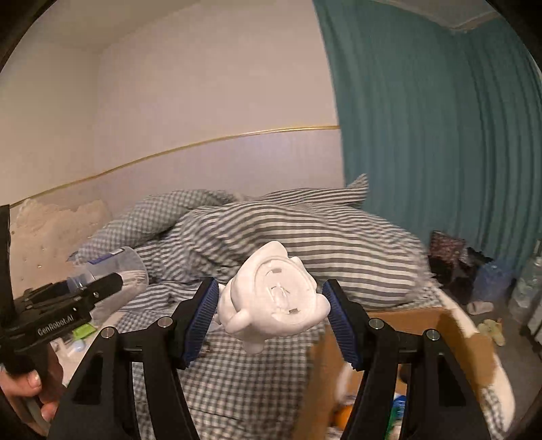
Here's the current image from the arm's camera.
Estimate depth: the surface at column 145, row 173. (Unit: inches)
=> Maybe 54.0 in.
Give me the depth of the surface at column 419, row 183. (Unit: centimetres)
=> Looks like 137.1 cm.
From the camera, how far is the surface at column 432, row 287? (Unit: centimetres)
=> Maybe 48.1 cm.
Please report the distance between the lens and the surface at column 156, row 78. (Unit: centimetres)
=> 109.9 cm, roughly.
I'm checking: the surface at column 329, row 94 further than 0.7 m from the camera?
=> yes
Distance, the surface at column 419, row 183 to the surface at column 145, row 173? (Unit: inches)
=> That's roughly 85.8 in.
